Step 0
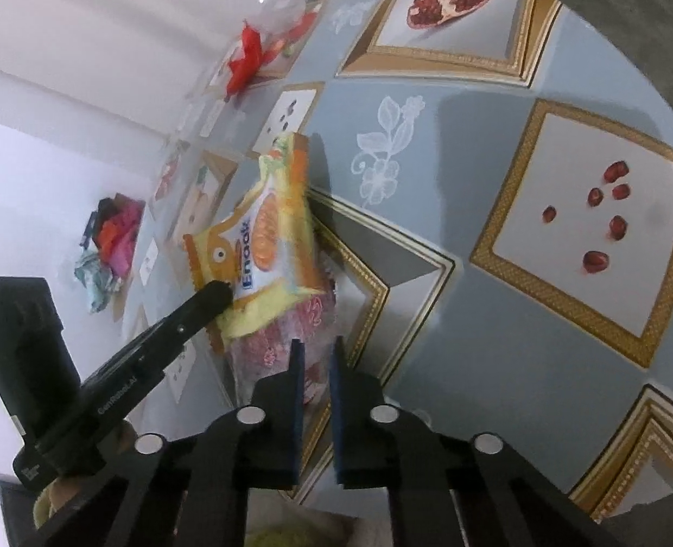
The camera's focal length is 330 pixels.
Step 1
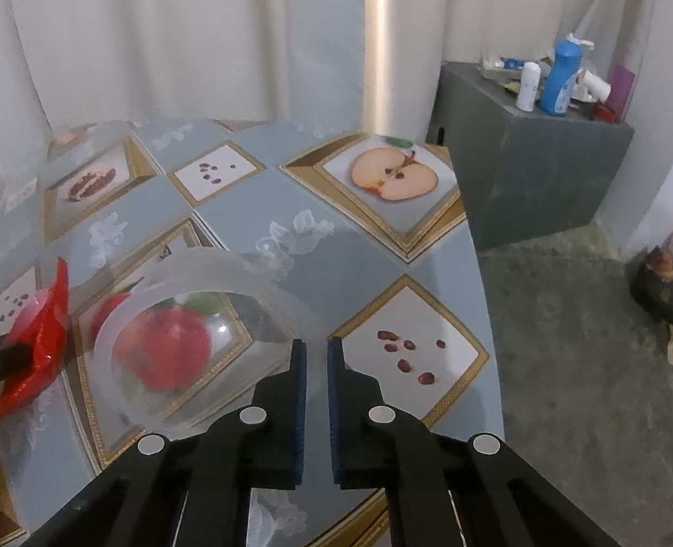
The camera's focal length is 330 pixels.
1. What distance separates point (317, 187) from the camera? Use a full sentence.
In camera coordinates, point (317, 187) has a depth of 0.192 m.
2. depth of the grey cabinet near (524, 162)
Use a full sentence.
The estimated depth of the grey cabinet near (524, 162) from the camera is 0.619 m.
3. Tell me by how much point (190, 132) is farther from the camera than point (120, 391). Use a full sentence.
In this image, point (190, 132) is behind point (120, 391) by roughly 0.131 m.
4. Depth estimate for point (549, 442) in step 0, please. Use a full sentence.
The distance from the camera to point (549, 442) in step 0 is 0.077 m.
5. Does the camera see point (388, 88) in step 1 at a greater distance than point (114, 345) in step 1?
Yes.
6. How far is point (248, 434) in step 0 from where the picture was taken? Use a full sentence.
In camera coordinates, point (248, 434) in step 0 has a depth of 0.073 m.
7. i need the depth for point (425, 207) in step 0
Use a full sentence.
In camera coordinates, point (425, 207) in step 0 has a depth of 0.133 m.
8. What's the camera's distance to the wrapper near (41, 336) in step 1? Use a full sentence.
As far as I can tell, the wrapper near (41, 336) in step 1 is 0.115 m from the camera.
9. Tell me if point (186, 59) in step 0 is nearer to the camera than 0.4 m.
No.
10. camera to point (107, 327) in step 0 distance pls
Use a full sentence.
The range from the camera to point (107, 327) in step 0 is 1.295 m.
